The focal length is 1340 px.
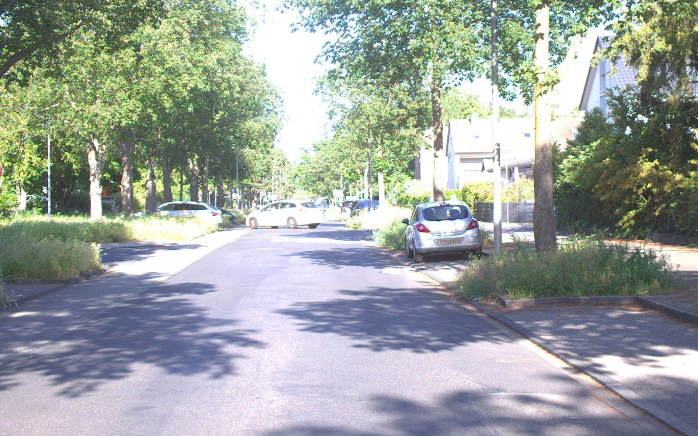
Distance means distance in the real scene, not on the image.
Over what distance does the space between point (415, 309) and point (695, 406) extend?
356 inches

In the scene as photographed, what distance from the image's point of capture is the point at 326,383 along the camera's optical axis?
36.6ft

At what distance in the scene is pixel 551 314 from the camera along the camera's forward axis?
1807cm

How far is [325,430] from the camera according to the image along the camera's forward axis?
8.85 m

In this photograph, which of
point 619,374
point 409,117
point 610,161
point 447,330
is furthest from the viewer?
point 409,117

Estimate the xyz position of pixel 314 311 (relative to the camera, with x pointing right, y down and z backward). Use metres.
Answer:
(-0.46, 1.25, -17.99)

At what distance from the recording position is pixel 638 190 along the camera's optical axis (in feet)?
125

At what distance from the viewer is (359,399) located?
10.2 meters

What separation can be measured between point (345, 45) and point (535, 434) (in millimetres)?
32544

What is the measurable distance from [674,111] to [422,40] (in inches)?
291

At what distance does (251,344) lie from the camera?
13.7 m

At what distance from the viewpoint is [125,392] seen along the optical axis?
10.6 metres

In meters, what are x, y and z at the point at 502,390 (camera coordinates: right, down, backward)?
(1.26, 1.41, -11.00)

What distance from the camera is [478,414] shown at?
9769 millimetres

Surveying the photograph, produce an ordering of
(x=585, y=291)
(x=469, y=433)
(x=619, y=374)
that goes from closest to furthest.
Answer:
(x=469, y=433)
(x=619, y=374)
(x=585, y=291)

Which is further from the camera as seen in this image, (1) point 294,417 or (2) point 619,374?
(2) point 619,374

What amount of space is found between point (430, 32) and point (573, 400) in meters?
28.8

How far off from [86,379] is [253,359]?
5.70 ft

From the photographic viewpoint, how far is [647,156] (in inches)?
1493

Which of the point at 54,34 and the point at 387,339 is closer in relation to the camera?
the point at 387,339

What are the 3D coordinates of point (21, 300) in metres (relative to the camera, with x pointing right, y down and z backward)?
(-5.07, 1.26, -20.69)

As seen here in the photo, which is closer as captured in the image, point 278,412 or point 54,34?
point 278,412

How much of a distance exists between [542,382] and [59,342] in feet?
19.2
